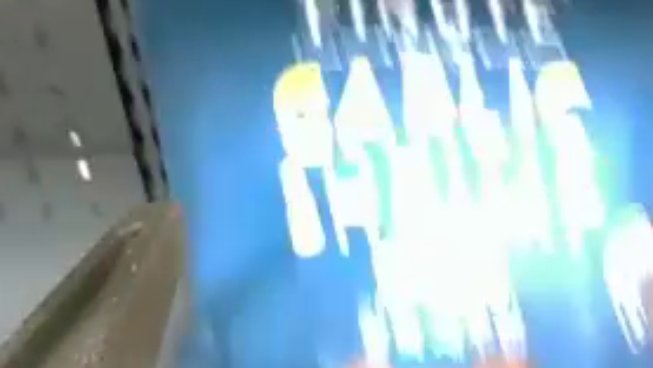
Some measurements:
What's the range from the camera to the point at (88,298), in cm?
Its depth is about 9.7 centimeters.

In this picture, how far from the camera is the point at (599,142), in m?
Around 0.191 meters.

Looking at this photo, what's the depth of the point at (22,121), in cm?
Depth: 40.1 centimeters.

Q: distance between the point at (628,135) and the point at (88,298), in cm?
Looks like 14.4 centimeters.

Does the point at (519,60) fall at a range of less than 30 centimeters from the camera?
Yes

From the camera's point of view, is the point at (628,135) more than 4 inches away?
Yes

